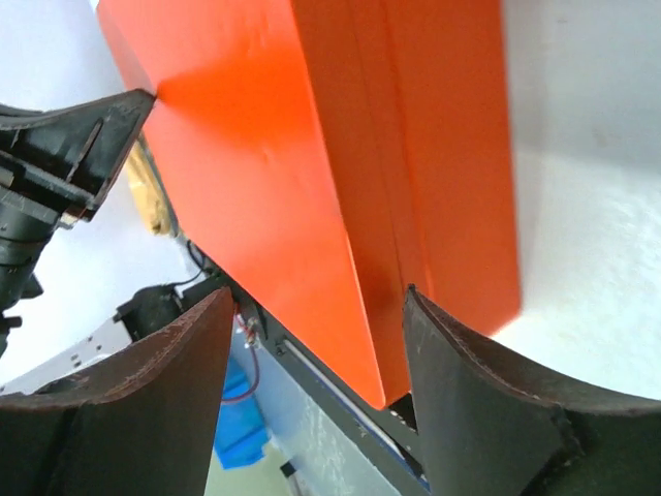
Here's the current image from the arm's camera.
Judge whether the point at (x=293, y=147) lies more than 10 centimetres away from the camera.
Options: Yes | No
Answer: Yes
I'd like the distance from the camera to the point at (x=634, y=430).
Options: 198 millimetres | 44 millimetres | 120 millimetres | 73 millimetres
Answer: 44 millimetres
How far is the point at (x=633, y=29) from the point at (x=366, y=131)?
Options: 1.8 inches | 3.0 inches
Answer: 3.0 inches
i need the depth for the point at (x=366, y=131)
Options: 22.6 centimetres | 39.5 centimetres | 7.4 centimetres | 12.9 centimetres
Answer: 12.9 centimetres
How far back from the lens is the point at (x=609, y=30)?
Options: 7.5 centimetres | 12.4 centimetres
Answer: 12.4 centimetres
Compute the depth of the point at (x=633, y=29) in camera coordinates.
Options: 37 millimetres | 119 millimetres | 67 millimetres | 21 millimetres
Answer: 119 millimetres
